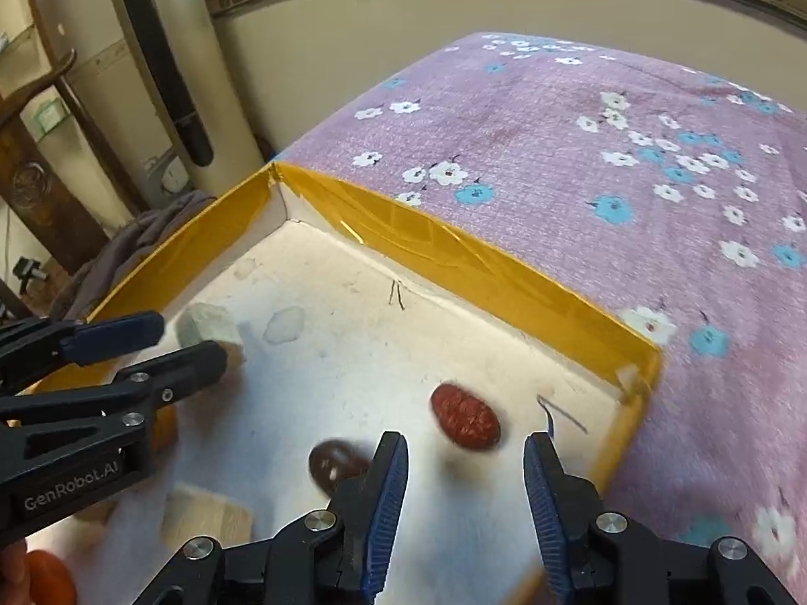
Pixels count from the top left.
To shift a zoomed-in viewing window from the pale cube at (x=206, y=322) over to the dark brown fruit at (x=335, y=463), would the window move left or right? Format: JSON
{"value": "right"}
Suppose the pale cube at (x=206, y=322) and the red date switched positions. On which side of the red date would the pale cube at (x=206, y=322) then be, right or left? Format: JSON
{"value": "right"}
If you slide a sheet of paper down over the printed photo from its top edge, which of the pale cube at (x=206, y=322) or the dark brown fruit at (x=335, y=463) gets hidden first? Format: JSON
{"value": "the pale cube"}
Assuming the lens faces north, is the dark brown fruit at (x=335, y=463) west or east of the red date? Format: JSON
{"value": "west"}
